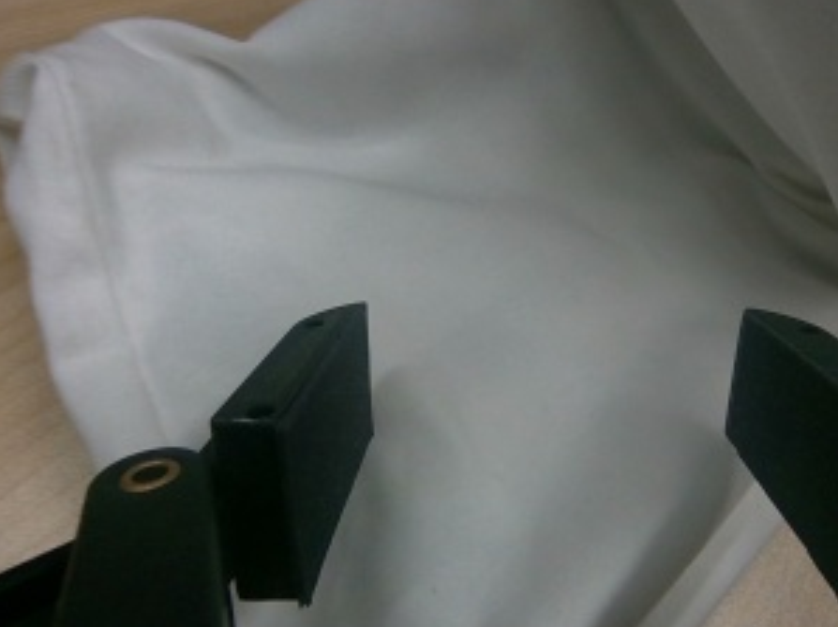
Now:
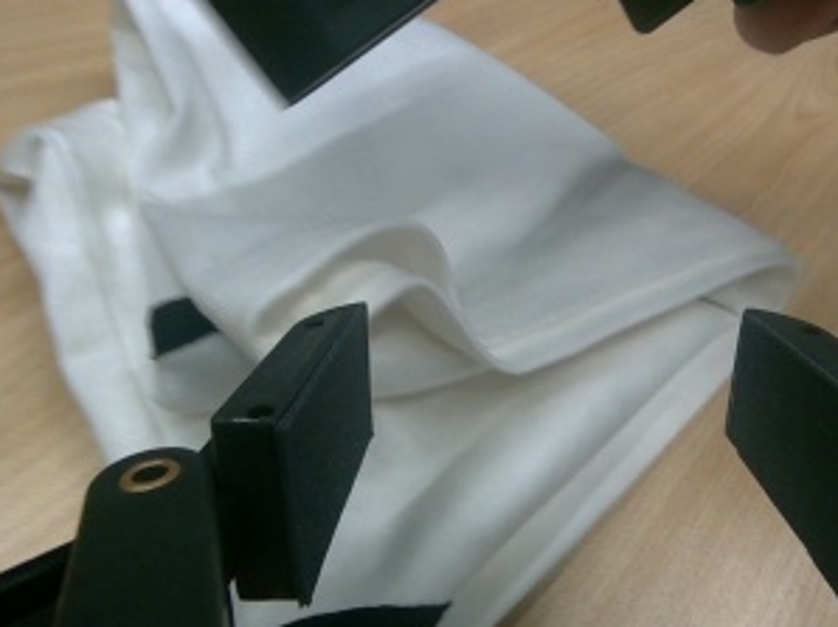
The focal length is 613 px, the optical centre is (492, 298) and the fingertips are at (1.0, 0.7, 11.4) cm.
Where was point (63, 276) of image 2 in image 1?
[53, 251]
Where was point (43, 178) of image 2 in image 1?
[35, 120]
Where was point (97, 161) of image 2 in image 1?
[106, 101]
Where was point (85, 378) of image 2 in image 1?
[78, 376]
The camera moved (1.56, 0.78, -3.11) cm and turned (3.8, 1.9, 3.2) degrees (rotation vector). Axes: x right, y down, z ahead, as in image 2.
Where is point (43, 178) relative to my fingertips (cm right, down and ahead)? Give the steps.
Same point in image 1: (35, 120)
Lens distortion: small
Corrected for the turn = (35, 120) rotated by (-3.8, -1.9, -3.2) degrees = (2, 186)
Disparity in x = 2 - 43 = -41 px
Pixels from centre = 2 - 492 = -490 px
Depth = (focal length · move right - pixels from centre · move ahead) / disparity = (613 · 1.56 - (-490) · (-3.11)) / (-41) = (956.28 - 1523.9) / (-41) = -567.62 / (-41) = 13.8 cm
Right of the camera = (x - centre x) · depth / focal length = (43 - 492) · 13.8 / 613 = -10.1 cm
Down from the camera = (y - centre y) · depth / focal length = (178 - 298) · 13.8 / 613 = -2.7 cm
Offset = (right, down, depth) - fingertips = (-10.1, -2.7, 13.8) - (1.0, 0.7, 11.4) = (-11.1, -3.4, 2.4) cm
Between the fingers? no
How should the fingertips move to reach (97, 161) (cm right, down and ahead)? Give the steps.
Same point in image 1: (106, 101)
Lens distortion: small
Corrected for the turn = (106, 101) rotated by (-3.8, -1.9, -3.2) degrees = (75, 163)
Disparity in x = 75 - 97 = -22 px
Pixels from centre = 75 - 492 = -417 px
Depth = (focal length · move right - pixels from centre · move ahead) / disparity = (613 · 1.56 - (-417) · (-3.11)) / (-22) = (956.28 - 1296.87) / (-22) = -340.59 / (-22) = 15.5 cm
Right of the camera = (x - centre x) · depth / focal length = (97 - 492) · 15.5 / 613 = -10.0 cm
Down from the camera = (y - centre y) · depth / focal length = (161 - 298) · 15.5 / 613 = -3.5 cm
Offset = (right, down, depth) - fingertips = (-10.0, -3.5, 15.5) - (1.0, 0.7, 11.4) = (-11.0, -4.2, 4.1) cm
Between the fingers? no
